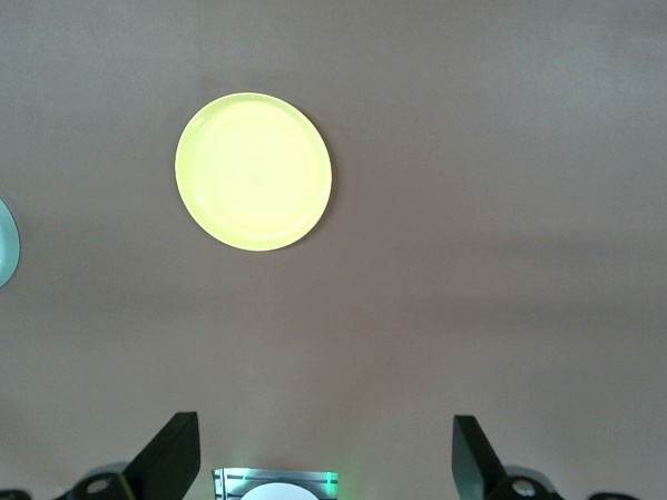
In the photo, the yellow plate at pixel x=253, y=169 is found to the left of the gripper.
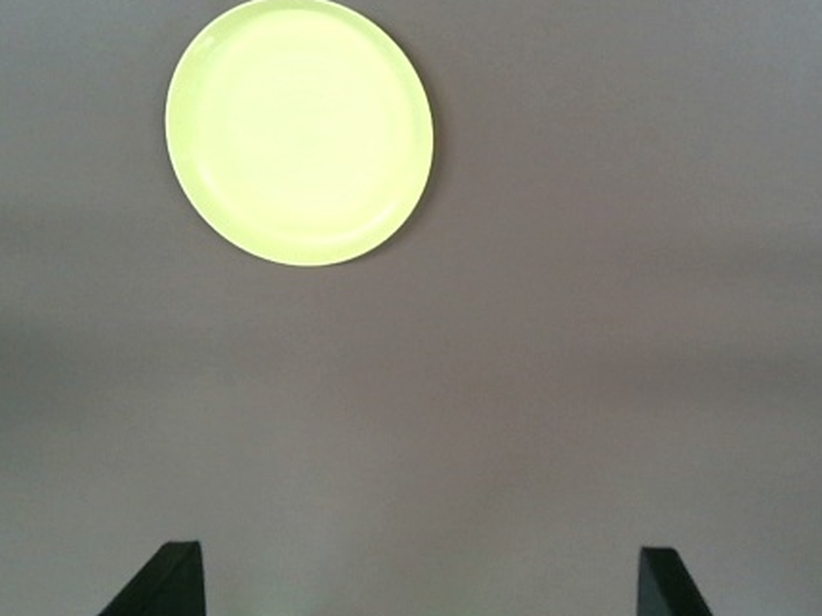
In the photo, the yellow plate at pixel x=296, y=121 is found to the left of the gripper.
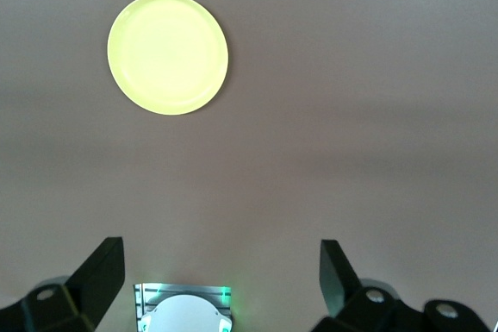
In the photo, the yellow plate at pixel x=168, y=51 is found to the left of the gripper.
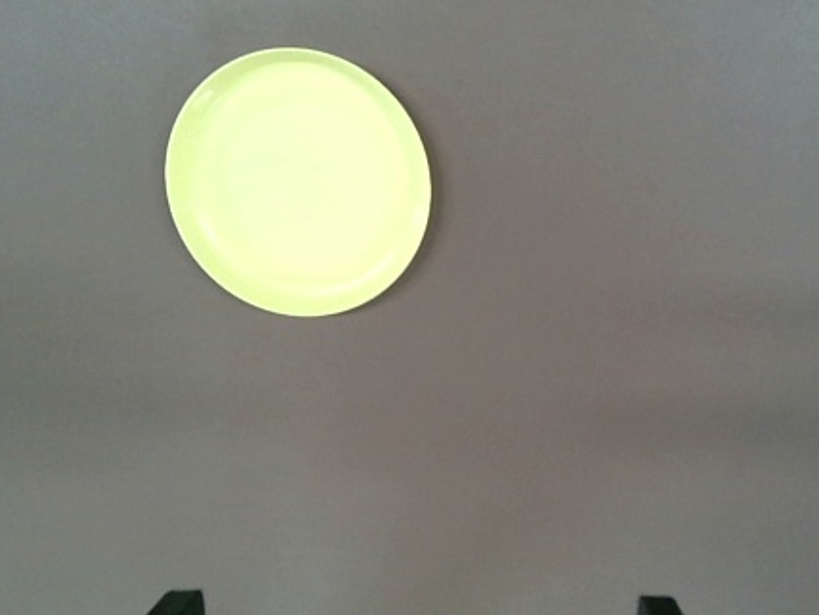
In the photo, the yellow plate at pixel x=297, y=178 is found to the left of the gripper.
